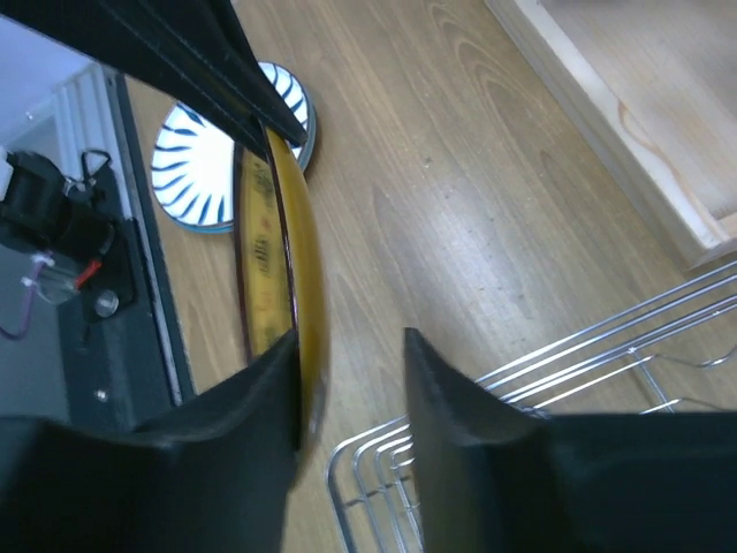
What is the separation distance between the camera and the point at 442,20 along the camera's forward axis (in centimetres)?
47.7

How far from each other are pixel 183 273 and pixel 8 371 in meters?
0.26

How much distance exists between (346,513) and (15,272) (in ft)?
1.73

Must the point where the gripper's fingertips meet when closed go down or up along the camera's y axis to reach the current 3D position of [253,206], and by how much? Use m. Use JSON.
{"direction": "up", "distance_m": 0.056}

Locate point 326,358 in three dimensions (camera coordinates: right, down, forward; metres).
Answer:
(-0.013, 0.023, 0.129)

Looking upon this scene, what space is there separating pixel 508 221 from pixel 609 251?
0.276 feet

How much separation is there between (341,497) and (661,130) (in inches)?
15.87

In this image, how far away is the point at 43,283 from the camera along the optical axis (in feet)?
1.81

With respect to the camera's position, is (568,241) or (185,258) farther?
(185,258)

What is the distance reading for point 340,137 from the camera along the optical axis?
0.48 m

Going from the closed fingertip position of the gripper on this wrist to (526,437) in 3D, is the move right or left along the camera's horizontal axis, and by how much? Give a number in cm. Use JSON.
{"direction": "right", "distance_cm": 2.0}

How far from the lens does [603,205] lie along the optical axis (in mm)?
372

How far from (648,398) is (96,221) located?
22.18 inches

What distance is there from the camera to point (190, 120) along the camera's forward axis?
1.734ft

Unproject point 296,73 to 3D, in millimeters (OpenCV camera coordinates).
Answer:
(-87, -238, 522)

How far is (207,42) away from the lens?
0.366ft

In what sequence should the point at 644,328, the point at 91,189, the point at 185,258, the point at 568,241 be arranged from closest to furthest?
the point at 644,328, the point at 568,241, the point at 185,258, the point at 91,189

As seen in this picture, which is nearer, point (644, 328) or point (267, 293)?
point (267, 293)

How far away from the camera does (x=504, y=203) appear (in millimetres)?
400

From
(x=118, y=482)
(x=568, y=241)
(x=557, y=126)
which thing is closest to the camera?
(x=118, y=482)

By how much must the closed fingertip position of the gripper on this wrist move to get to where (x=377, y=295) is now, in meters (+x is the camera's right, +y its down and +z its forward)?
(0.011, -0.004, 0.264)

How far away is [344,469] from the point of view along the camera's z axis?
0.38m

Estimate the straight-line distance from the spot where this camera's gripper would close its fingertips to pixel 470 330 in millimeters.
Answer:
247

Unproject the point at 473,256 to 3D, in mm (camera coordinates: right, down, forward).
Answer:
(89, -20, 395)

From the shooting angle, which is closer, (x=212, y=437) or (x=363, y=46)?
(x=212, y=437)

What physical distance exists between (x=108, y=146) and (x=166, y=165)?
0.14 metres

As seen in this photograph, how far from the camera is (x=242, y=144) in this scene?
0.14 m
